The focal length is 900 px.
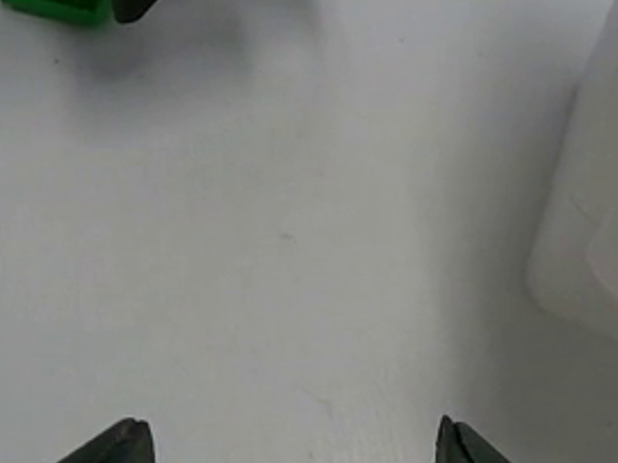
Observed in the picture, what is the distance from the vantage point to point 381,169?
51.3 cm

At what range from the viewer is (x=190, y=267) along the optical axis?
463mm

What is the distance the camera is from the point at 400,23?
1.932 ft

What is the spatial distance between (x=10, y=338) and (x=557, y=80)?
358 millimetres

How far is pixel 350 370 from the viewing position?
432 millimetres

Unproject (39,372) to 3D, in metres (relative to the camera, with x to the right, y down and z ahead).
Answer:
(-0.128, 0.068, 0.422)

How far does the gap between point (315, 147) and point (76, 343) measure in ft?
0.58

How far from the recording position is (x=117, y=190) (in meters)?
0.49

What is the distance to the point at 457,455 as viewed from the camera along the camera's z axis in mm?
128

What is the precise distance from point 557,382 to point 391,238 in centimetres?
11.6

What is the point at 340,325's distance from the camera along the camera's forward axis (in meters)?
0.45

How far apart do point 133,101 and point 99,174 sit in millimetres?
58

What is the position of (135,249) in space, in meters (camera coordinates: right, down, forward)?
(-0.090, 0.010, 0.468)

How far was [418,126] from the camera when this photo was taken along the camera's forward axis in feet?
1.75

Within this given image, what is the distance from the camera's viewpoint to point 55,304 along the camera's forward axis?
1.463 ft

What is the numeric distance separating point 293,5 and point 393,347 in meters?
0.26

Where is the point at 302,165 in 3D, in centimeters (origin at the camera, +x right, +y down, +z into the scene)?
(-0.3, -3.6, 51.1)
